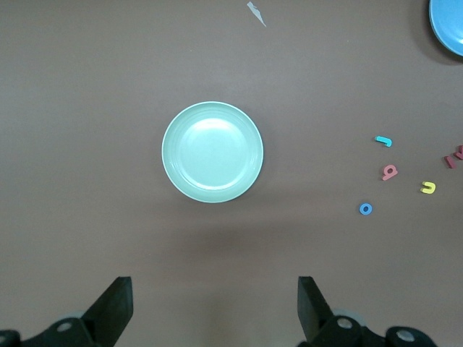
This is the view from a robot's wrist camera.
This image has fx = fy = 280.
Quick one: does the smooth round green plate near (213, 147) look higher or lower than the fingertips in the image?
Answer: Higher
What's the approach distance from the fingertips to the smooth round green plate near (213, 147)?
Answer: Roughly 0.41m
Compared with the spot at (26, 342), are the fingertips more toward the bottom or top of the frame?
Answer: Top
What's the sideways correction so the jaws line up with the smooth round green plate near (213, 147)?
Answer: Left 0.03m
